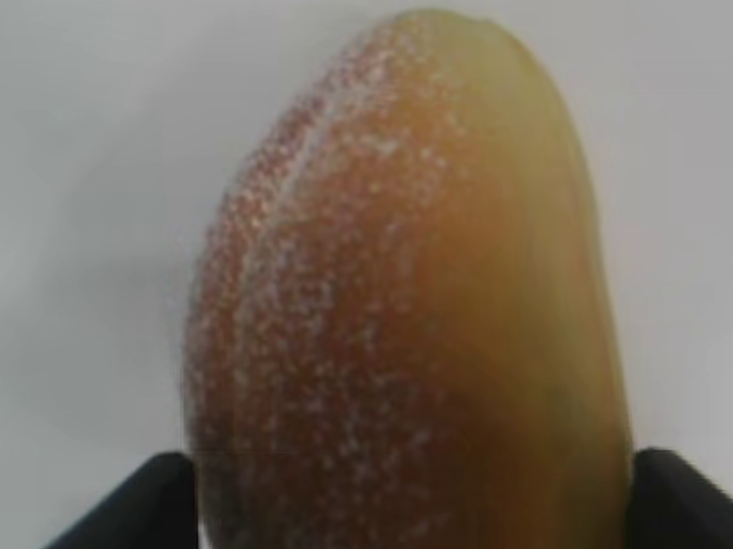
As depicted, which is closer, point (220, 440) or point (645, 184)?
point (220, 440)

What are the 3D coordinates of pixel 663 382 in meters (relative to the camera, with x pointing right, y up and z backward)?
(0.060, -0.022, -0.177)

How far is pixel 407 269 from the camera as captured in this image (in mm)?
101

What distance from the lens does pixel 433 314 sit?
0.100 metres

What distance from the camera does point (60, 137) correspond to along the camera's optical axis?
0.148 metres

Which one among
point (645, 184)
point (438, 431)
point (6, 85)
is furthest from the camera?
point (645, 184)

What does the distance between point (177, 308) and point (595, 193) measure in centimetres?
8.0

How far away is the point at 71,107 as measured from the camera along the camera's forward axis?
0.485ft

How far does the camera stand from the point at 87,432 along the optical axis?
0.157 metres

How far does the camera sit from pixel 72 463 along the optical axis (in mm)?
158

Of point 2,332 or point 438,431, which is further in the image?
point 2,332

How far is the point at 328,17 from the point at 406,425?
8.2 cm

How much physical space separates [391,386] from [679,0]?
10.5cm

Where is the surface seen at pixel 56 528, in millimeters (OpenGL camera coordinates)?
(-55, -45, -160)

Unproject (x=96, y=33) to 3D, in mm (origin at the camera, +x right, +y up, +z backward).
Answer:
(-44, 39, -147)

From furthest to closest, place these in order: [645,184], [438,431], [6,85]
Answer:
[645,184] > [6,85] > [438,431]

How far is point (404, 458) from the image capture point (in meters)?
0.101

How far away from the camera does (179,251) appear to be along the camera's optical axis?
6.09 inches

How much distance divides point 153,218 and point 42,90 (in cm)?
2.7

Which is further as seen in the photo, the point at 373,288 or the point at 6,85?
the point at 6,85

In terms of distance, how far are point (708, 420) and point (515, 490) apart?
0.093 meters

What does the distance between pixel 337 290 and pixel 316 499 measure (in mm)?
24

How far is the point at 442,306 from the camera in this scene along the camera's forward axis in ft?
0.330
